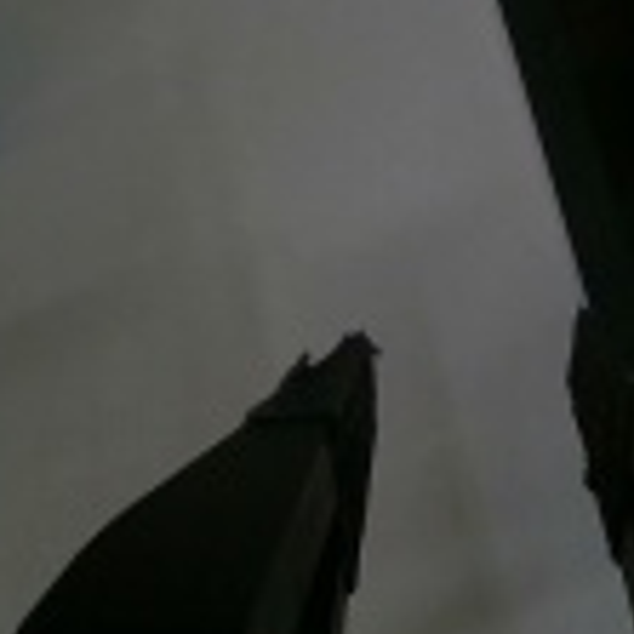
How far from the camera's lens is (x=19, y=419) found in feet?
0.705

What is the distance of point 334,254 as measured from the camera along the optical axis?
21.1 cm

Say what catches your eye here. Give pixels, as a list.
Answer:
- dark worktop (562, 48)

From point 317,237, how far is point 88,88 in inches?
2.42

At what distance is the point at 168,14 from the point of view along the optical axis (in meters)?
0.221

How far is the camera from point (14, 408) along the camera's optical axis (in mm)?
215

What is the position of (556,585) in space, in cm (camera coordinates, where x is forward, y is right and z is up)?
(19.9, 5.4, -4.5)

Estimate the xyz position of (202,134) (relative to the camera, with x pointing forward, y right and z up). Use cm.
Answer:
(21.8, -2.7, 3.3)

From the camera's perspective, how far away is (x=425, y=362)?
0.678 ft

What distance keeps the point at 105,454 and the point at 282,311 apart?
0.153 ft

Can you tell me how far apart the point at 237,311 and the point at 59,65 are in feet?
0.205

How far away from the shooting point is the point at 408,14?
21.4 centimetres

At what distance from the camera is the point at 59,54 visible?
0.731ft

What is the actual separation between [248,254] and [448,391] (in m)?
0.053

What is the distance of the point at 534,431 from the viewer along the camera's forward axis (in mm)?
203
